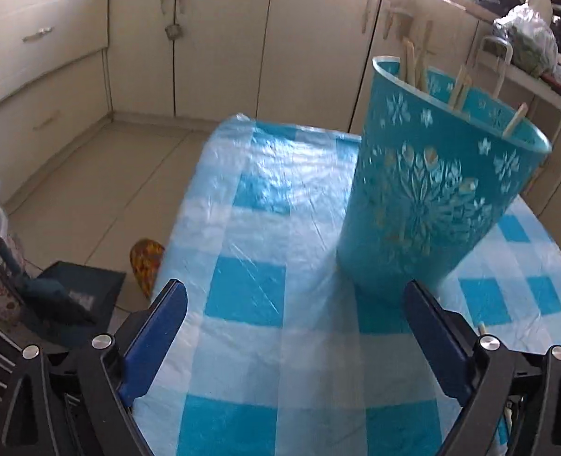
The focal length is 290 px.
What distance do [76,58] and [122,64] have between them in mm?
236

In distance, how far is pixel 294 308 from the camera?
0.20 metres

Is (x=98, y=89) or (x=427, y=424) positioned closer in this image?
(x=427, y=424)

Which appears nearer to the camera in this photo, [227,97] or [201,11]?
[201,11]

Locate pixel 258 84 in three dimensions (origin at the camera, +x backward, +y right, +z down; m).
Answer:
(-0.964, -0.087, -0.528)

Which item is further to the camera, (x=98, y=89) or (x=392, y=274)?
(x=98, y=89)

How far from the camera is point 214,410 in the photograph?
0.14 metres

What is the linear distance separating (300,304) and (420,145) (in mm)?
136

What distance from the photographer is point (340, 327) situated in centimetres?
19.2

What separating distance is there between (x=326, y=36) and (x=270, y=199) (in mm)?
815

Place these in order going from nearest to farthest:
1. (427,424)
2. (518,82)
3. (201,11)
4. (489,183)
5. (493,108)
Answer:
1. (489,183)
2. (427,424)
3. (493,108)
4. (518,82)
5. (201,11)

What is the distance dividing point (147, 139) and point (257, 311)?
1145 millimetres

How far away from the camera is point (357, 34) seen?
2.504 ft

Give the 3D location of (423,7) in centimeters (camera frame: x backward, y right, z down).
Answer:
(-55.1, 40.4, -61.7)

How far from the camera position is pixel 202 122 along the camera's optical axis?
1114 mm

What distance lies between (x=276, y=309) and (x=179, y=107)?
3.700 ft

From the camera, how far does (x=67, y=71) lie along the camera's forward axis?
73.2 cm

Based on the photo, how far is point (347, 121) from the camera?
1005mm

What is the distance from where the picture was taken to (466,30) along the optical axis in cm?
64.5

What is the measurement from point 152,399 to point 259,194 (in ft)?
0.67

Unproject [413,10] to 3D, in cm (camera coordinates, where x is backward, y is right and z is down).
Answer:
(-58.3, 38.4, -62.3)

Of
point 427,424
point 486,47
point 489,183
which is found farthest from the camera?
point 486,47

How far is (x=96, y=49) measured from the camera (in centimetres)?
82.7
